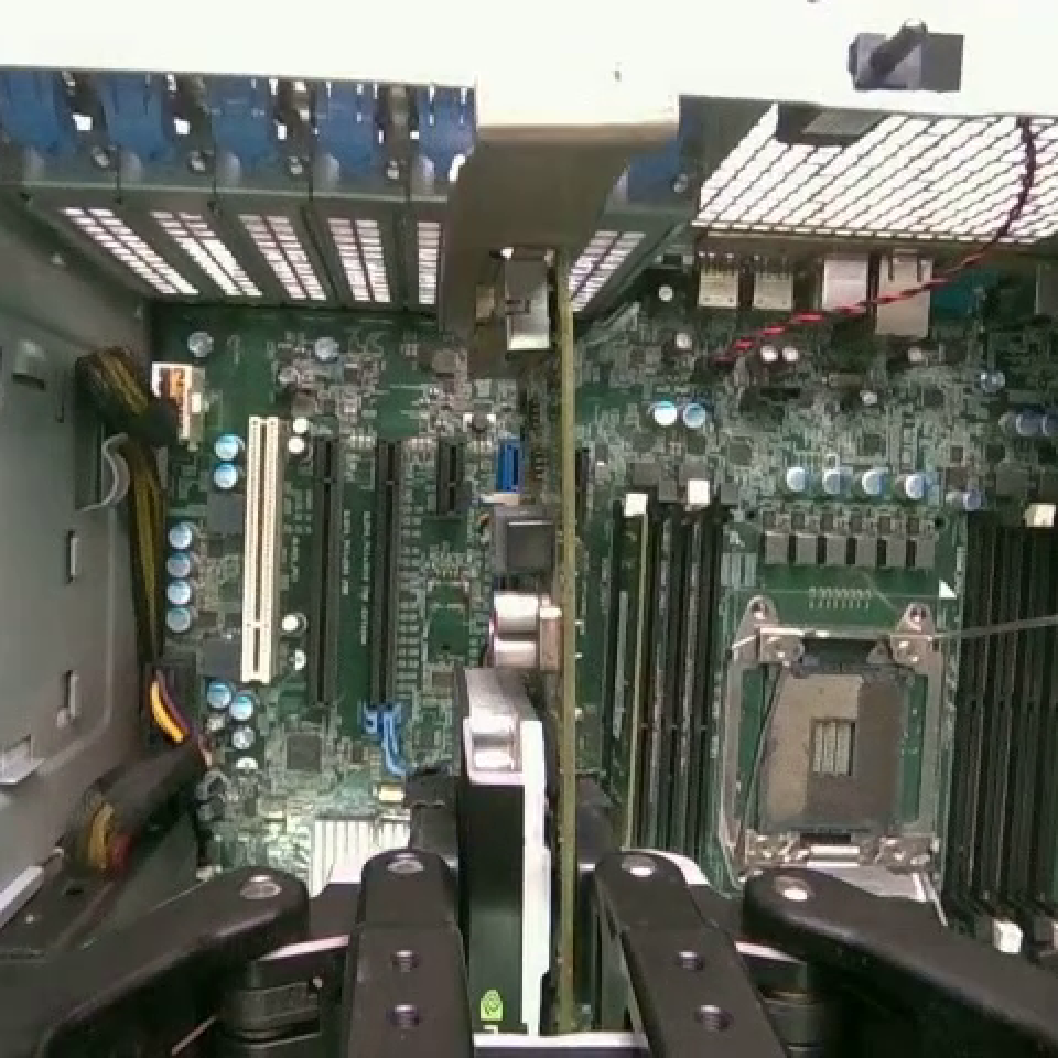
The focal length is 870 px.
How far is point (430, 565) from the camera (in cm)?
29.4
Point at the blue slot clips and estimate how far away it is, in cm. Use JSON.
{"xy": [223, 111], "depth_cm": 16.6}
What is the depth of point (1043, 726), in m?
0.299
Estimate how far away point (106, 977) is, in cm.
8.3
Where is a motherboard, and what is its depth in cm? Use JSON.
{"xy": [807, 441], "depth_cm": 29.6}
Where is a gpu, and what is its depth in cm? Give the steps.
Position in the image: (501, 807)
Edges: (459, 849), (549, 849)
Apparent size = 549 - 459 = 90 px
Physical size ≈ 1.3 cm
Distance = focal length * physical size / apparent size = 870 * 1.3 / 90 = 12.6 cm
